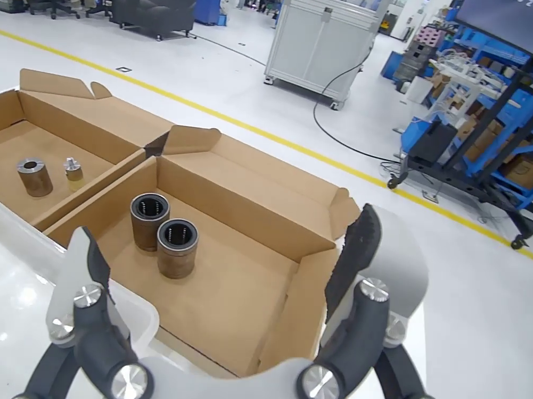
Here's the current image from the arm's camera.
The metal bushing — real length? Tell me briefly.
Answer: Judging from the image, the metal bushing is about 62 millimetres long.
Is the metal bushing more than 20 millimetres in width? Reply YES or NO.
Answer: YES.
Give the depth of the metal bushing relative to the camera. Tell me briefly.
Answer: In this image, the depth of the metal bushing is roughly 383 millimetres.
